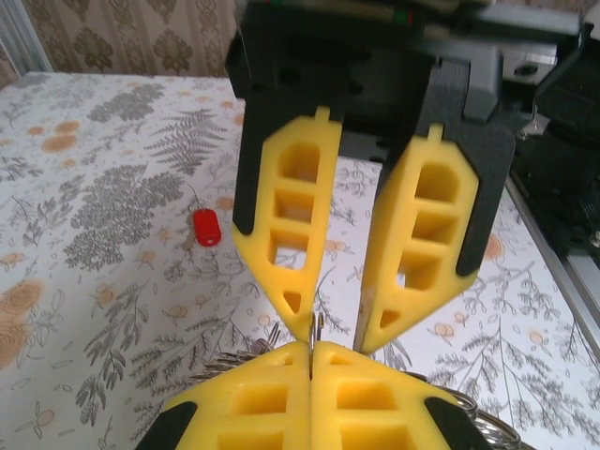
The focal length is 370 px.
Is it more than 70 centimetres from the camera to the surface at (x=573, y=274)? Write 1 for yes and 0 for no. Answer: 0
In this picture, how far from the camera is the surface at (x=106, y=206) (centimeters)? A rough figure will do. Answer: 37 centimetres
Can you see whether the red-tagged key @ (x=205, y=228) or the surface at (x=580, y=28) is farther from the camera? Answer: the red-tagged key @ (x=205, y=228)
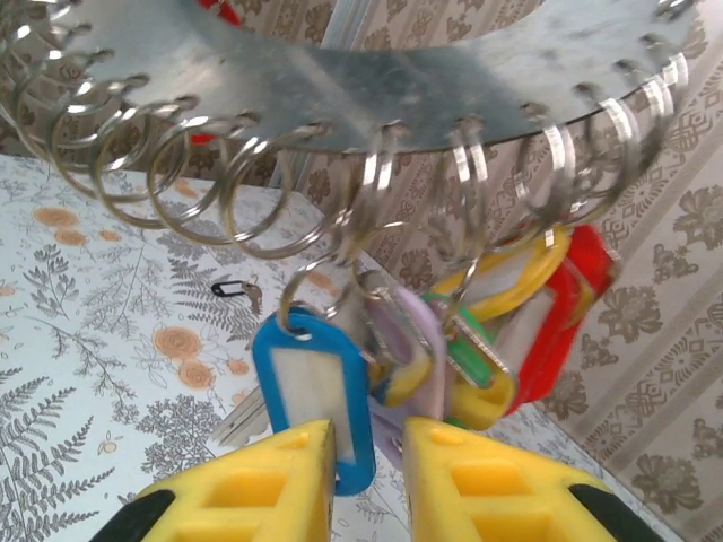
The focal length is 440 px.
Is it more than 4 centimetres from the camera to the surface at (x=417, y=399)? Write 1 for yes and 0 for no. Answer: 1
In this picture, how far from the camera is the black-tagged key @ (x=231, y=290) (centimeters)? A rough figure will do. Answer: 49 centimetres
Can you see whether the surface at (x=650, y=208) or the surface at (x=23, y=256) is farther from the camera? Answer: the surface at (x=650, y=208)
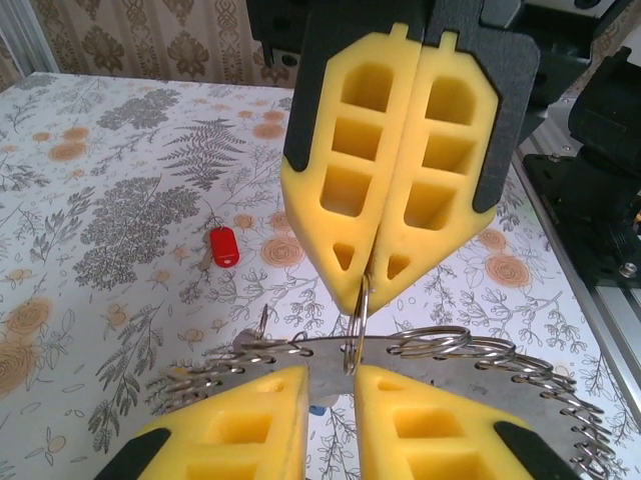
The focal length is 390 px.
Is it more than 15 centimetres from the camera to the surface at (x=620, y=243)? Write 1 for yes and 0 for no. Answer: 1
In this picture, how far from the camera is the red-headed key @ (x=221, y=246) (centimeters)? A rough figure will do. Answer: 35 centimetres
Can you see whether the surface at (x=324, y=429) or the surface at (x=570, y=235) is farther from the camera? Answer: the surface at (x=570, y=235)
